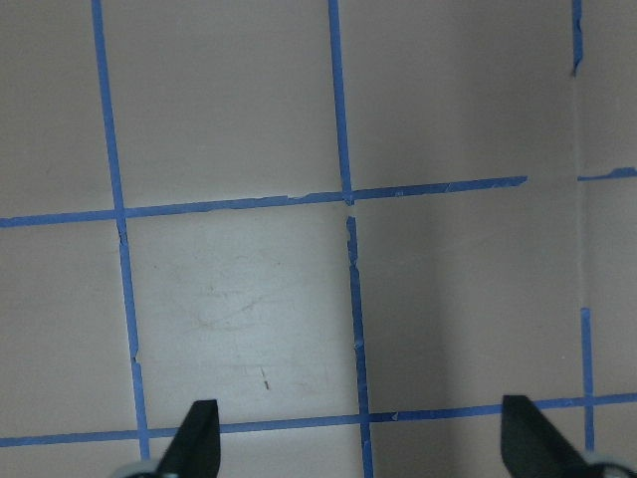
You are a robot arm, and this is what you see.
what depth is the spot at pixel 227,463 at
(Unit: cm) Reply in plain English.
It's roughly 50.7 centimetres from the lens.
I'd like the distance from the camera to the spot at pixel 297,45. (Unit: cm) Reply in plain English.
The camera is 47.0 centimetres from the spot at pixel 297,45.
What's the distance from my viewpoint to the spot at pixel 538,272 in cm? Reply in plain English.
I'd say 48.7 centimetres.
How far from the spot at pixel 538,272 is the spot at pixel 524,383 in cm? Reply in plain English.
Somewhere around 12.2 centimetres.
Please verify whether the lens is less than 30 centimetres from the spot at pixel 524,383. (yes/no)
No
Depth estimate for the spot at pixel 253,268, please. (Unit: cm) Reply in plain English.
I'd say 49.0 centimetres.
